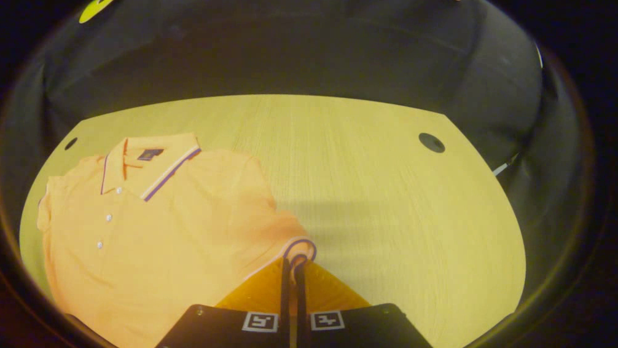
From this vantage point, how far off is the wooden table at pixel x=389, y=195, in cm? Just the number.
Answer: 20.3
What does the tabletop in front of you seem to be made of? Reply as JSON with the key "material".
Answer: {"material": "wood"}
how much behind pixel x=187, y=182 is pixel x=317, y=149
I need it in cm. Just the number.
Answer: 5.7
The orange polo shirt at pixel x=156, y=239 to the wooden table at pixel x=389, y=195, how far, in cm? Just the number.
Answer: 24.8
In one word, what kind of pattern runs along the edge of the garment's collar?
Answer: Stripes
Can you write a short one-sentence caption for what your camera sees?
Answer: A gripper reaches toward the sleeve of an orange polo shirt laid out on a light wooden table.
